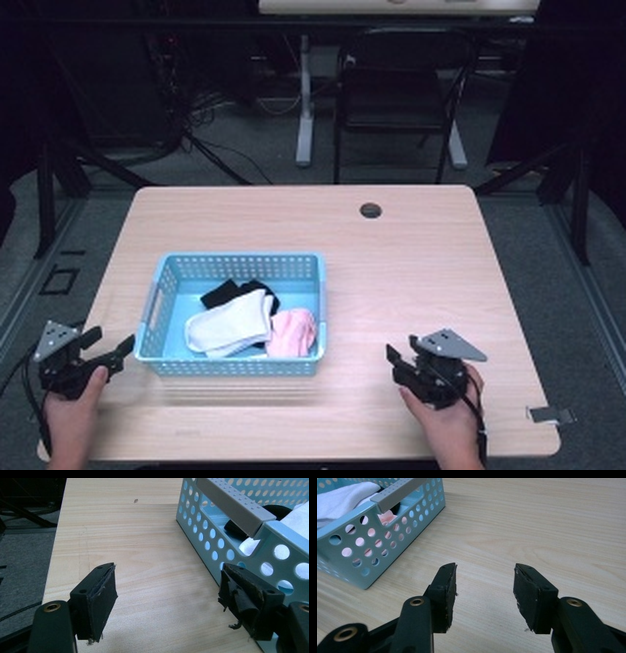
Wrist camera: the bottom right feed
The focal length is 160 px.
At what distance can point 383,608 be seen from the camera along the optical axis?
16.7 cm

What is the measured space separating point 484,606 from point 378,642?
0.114 metres

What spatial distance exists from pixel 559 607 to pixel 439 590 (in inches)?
2.07

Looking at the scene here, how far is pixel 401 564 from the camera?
20.5 cm

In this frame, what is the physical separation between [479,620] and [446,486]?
0.977 feet

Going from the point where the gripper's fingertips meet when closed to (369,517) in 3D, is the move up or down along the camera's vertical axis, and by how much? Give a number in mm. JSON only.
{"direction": "up", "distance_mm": 52}

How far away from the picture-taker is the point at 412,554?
0.705 feet

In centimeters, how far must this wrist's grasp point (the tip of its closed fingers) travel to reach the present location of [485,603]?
6.2

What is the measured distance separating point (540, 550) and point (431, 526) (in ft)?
0.545

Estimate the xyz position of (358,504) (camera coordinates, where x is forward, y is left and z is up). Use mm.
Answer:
(232, 167, 90)

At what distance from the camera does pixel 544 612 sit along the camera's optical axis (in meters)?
0.072

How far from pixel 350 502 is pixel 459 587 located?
0.201 metres

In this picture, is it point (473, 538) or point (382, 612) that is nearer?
point (382, 612)

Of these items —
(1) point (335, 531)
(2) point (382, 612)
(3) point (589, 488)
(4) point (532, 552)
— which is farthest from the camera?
(3) point (589, 488)

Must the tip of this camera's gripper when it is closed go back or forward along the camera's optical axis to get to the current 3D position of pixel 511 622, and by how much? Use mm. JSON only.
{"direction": "forward", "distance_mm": 39}

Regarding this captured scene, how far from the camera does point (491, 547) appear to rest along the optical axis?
216mm

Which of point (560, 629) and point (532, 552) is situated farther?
point (532, 552)

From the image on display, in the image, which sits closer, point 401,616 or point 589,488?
point 401,616

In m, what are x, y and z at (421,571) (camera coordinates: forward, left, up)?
(0.197, 0.062, -0.007)

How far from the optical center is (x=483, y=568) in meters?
0.194

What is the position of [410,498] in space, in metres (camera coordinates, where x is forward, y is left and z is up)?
(0.303, 0.118, 0.128)

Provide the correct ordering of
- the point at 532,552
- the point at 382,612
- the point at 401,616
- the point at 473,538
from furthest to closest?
1. the point at 473,538
2. the point at 532,552
3. the point at 382,612
4. the point at 401,616

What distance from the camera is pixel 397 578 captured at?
19.1cm

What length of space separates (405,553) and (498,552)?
0.416ft

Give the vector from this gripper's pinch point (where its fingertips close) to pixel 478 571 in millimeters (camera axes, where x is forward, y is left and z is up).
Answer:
(79, 0, -1)

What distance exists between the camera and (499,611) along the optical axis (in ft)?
0.522

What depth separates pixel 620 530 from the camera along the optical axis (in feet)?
0.737
